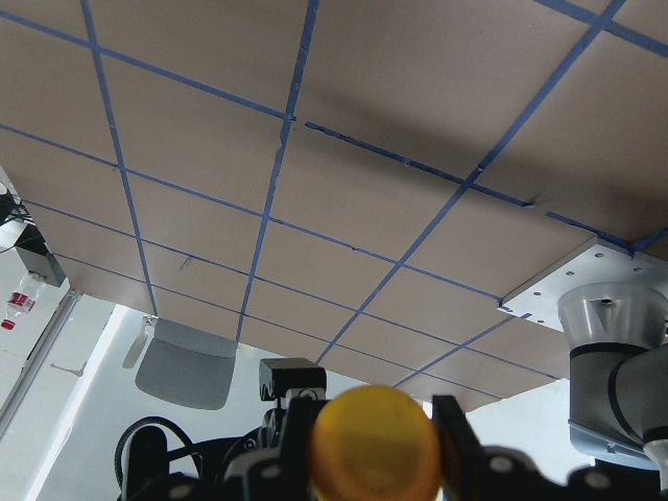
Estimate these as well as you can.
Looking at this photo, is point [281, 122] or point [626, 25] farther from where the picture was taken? point [281, 122]
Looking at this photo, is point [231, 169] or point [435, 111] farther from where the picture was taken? point [231, 169]
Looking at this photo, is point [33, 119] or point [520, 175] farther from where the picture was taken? point [33, 119]
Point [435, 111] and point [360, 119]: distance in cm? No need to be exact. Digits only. 9
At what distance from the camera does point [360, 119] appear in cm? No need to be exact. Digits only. 57
